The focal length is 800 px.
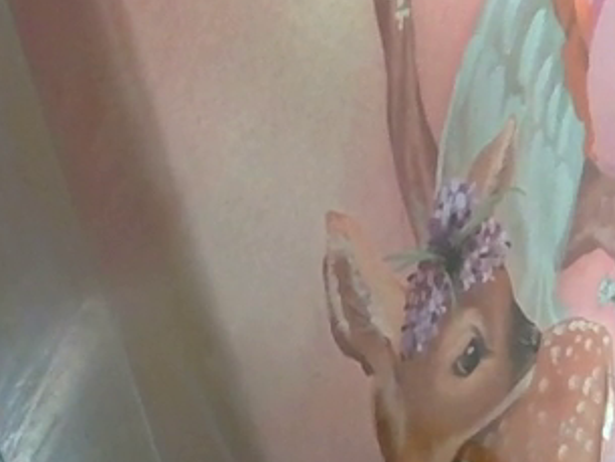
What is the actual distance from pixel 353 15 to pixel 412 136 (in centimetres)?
1.3

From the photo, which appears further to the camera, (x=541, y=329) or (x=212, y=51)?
(x=541, y=329)

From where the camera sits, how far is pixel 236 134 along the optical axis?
2.41 inches

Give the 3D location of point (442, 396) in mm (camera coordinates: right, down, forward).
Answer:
(13, 16, 80)

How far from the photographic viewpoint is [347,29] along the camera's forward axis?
0.221ft

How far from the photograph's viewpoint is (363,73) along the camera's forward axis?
0.07 m

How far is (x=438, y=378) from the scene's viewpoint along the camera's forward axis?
0.08m

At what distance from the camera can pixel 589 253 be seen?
98 mm

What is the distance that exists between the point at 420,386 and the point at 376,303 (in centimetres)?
1.1

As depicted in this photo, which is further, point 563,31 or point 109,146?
point 563,31

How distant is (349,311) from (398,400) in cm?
1.1

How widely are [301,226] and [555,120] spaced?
3.8cm

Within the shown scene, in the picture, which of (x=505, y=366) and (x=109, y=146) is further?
(x=505, y=366)

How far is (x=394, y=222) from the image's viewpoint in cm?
7.3

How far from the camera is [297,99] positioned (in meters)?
0.07

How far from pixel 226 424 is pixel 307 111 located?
2.7cm

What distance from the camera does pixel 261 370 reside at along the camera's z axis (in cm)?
6.5

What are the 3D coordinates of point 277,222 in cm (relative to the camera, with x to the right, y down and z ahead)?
(-0.3, -0.1, 6.5)

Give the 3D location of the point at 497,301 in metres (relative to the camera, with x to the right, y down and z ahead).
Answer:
(0.019, 0.007, 0.085)

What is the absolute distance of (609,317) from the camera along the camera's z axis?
0.337 ft
